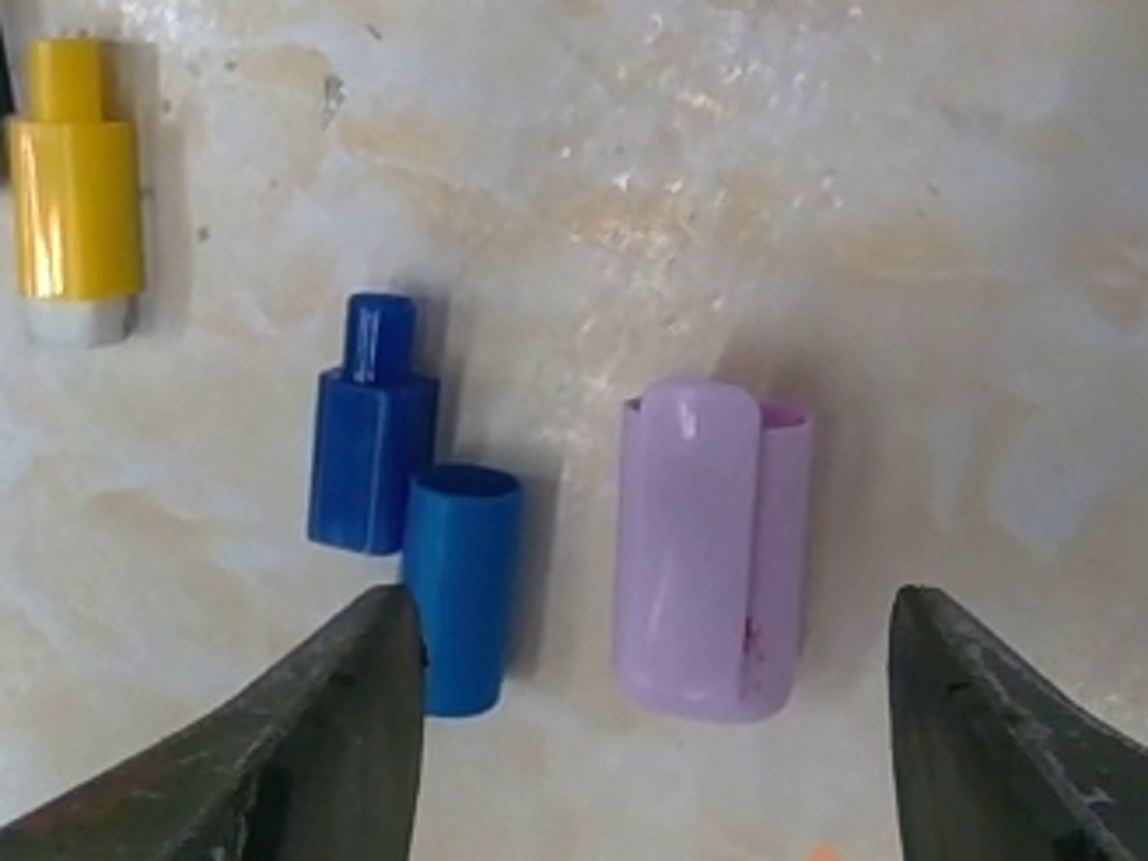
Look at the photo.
Would you mind estimating how wide the lilac cap at <712, 498> is?
Approximately 2.3 cm.
Please, the length of the lilac cap at <712, 498>?
It measures roughly 4.2 cm.
Depth to the blue cap at <463, 498>, please.
Its depth is about 19.4 cm.
What depth does the camera see the lilac cap at <712, 498> at?
That's 18.1 cm.
